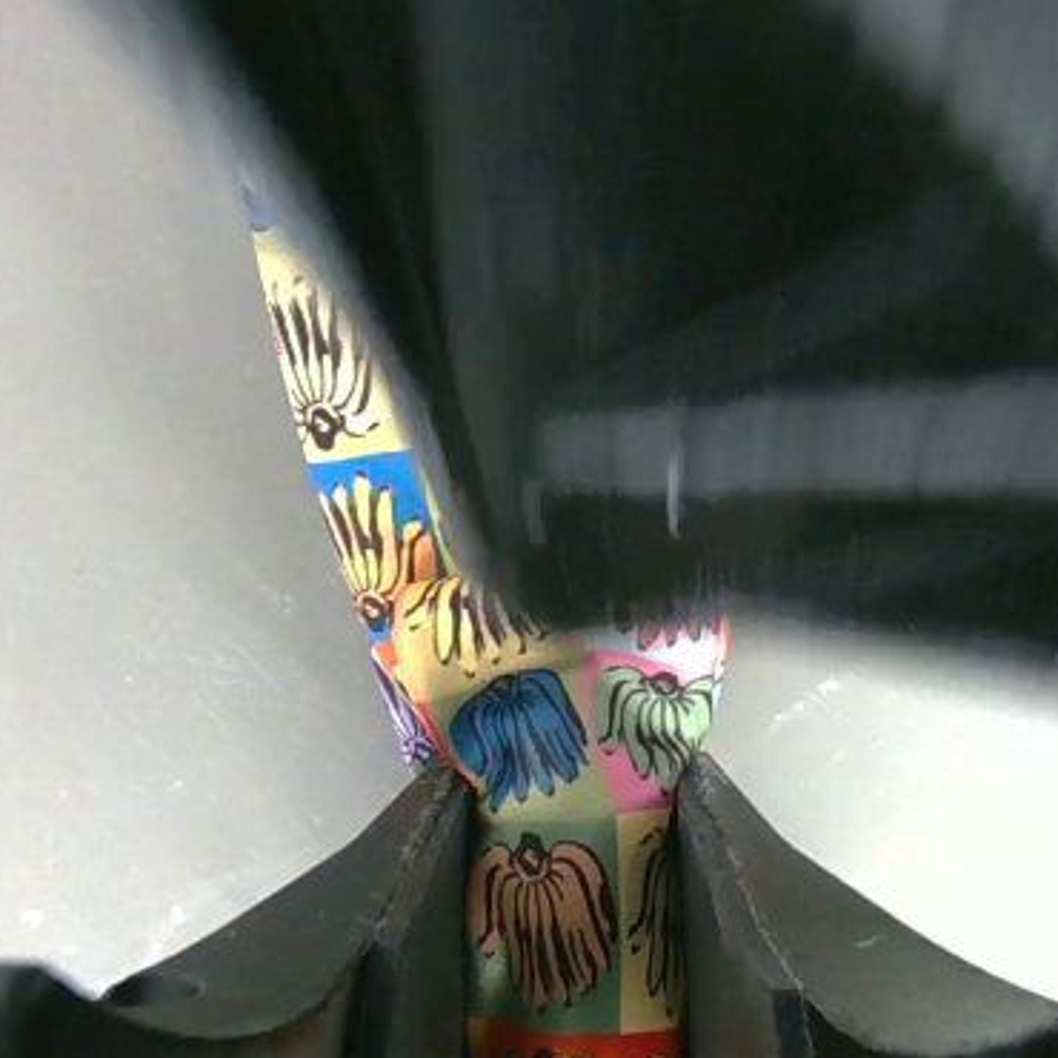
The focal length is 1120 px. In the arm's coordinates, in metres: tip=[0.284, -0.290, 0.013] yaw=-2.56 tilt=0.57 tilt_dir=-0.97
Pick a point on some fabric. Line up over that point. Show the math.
Fabric: pixel (573, 733)
Where the gripper would land: (573, 780)
Gap right in the picture ≈ 0.000 m
Gap up in the picture ≈ 0.015 m
Picture right, in the arm's axes = (cos(yaw), sin(yaw)) = (cos(-2.56), sin(-2.56)) = (-0.836, -0.549)
Picture up, in the arm's axes = (-sin(yaw), cos(yaw)) = (0.549, -0.836)
Move = gap right * picture right + gap up * picture up = 0.000 * (-0.836, -0.549) + 0.015 * (0.549, -0.836) = (0.008, -0.013) m
Goal = tip + move = (0.284, -0.290) + (0.008, -0.013) = (0.292, -0.303) m
Distance to move = sqrt(0.008^2 + (-0.013)^2) = 0.015 m
Lined up before moving (within 0.02 m)? 0.015 < 0.02, so yes
